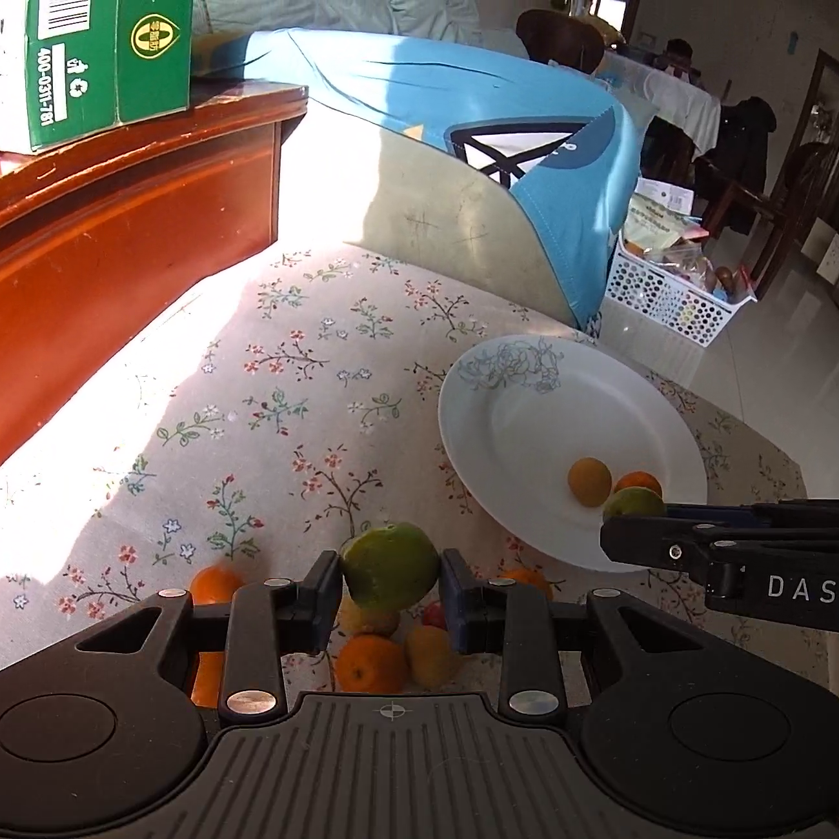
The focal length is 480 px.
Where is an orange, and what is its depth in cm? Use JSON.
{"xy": [373, 662], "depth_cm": 19.0}
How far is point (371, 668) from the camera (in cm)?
18.9
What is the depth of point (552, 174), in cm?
32.6
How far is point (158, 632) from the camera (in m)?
0.077
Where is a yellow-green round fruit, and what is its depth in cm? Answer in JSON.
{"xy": [391, 566], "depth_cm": 14.2}
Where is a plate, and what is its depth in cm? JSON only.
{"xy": [527, 406], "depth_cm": 33.6}
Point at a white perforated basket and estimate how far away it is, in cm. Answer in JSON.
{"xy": [638, 284], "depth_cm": 111.7}
